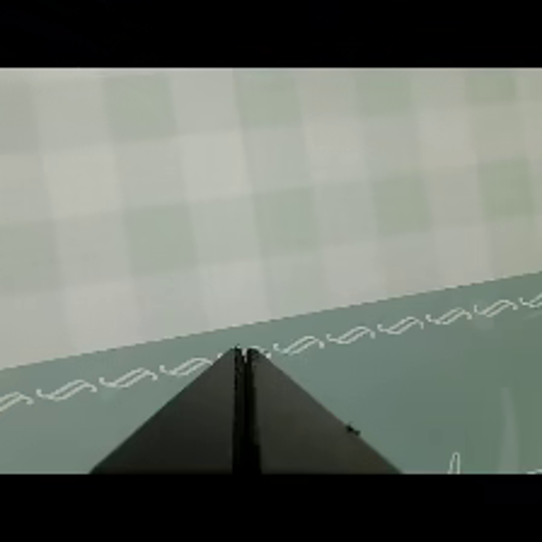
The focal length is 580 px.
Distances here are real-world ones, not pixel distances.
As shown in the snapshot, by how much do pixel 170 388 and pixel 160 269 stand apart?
0.233 feet

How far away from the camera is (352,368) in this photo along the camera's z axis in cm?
37.3

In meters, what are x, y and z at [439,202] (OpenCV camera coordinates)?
(0.125, -0.053, 0.391)

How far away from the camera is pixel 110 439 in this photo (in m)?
0.34

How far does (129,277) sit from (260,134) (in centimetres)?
12.0

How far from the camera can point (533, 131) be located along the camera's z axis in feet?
1.34

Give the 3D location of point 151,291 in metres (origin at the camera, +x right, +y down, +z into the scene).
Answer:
(-0.060, 0.007, 0.346)

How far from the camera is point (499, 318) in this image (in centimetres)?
39.9

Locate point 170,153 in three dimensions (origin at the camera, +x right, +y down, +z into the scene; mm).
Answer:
(-50, -77, 351)

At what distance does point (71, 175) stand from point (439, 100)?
24.6 centimetres

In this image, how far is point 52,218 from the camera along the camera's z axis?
1.098 feet

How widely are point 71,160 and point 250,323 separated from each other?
14.3 centimetres

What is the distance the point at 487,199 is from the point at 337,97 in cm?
12.6

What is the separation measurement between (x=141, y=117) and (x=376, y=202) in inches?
6.22

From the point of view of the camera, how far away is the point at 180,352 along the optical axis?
34.8 cm

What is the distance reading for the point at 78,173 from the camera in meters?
0.34

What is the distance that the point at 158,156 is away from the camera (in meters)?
0.35

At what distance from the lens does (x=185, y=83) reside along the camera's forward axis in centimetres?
35.5
